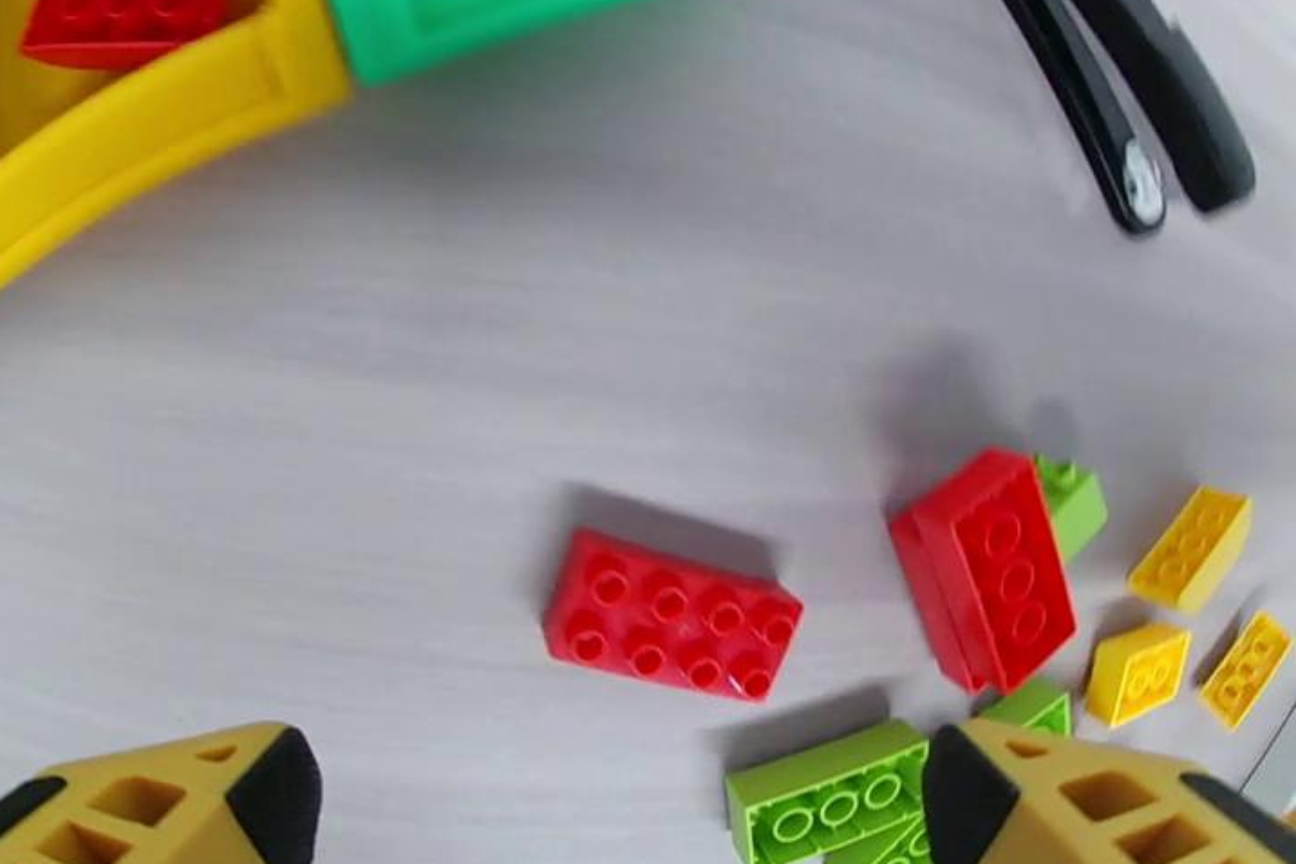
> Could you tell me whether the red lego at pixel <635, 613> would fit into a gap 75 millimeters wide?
yes
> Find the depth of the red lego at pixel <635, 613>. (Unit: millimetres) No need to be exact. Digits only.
187
